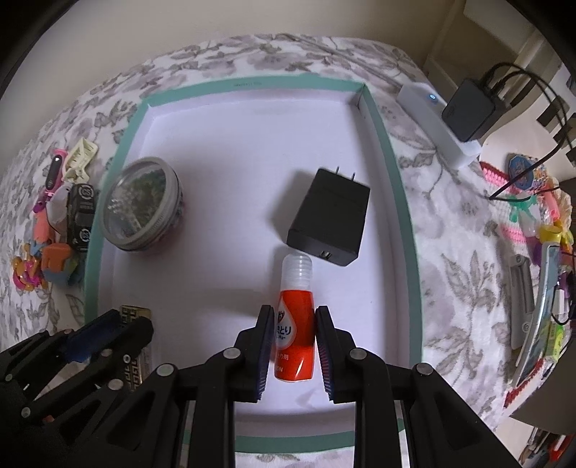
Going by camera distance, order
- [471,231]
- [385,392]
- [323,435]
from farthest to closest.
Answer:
[471,231], [323,435], [385,392]

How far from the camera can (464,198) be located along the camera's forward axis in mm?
172

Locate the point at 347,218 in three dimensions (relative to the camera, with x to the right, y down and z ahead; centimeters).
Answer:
(3.2, -2.1, 12.6)

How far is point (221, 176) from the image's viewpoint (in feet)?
0.527

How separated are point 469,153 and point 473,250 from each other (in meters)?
0.102

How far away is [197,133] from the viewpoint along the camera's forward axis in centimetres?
17.1

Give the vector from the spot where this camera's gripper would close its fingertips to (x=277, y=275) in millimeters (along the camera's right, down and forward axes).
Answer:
(-11, -22, 16)

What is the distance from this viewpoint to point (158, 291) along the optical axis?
13.9cm

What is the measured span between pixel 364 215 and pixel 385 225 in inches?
1.51

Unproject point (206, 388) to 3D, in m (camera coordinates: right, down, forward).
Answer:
(-0.027, 0.042, 0.057)

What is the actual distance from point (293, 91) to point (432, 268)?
0.677ft

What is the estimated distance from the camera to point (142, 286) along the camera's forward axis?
13.9 centimetres

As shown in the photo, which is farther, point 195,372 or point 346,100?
point 346,100

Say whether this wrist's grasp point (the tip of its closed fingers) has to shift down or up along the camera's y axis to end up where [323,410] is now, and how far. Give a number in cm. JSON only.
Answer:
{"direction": "down", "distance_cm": 7.3}

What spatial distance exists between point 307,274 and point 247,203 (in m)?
0.069

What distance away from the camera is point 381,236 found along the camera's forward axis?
155 mm

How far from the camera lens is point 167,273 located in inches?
5.60

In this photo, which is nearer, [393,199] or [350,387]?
[350,387]

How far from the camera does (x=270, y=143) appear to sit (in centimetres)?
17.0

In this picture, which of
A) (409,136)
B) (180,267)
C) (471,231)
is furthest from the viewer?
(409,136)

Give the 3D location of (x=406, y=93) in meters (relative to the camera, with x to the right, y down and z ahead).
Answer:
(0.133, -0.187, 0.181)

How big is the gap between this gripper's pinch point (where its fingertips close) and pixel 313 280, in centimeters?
2.8

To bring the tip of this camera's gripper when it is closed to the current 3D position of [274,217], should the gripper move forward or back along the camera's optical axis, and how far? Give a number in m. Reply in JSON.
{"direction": "forward", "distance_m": 0.025}

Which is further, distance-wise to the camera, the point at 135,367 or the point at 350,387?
the point at 135,367

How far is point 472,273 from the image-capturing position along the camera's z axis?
154mm

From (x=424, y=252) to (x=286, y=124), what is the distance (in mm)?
162

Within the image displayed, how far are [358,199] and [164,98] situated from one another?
0.711ft
